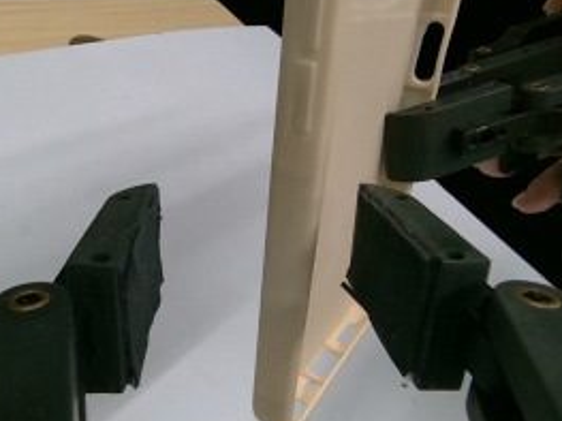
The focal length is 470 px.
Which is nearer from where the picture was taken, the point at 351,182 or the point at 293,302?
the point at 293,302

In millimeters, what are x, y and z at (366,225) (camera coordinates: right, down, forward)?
(17, 3, 98)

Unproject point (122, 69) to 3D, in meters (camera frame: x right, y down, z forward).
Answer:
(-0.135, -0.120, 0.385)

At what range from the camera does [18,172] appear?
0.888 ft

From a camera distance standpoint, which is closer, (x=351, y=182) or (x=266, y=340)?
(x=266, y=340)

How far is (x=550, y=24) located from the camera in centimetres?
19.9

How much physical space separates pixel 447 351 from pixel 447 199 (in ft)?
1.57

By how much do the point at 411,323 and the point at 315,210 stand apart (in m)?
0.03

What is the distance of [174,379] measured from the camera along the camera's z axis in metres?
0.24

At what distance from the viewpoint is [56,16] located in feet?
1.38

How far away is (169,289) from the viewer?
0.28 m

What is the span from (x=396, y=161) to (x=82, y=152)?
0.768 feet

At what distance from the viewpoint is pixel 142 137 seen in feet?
1.14

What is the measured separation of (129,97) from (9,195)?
14.3cm

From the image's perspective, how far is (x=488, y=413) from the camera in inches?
2.83

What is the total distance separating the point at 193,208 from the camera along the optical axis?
1.082 feet

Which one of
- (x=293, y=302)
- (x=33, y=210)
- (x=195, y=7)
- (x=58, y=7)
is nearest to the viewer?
(x=293, y=302)
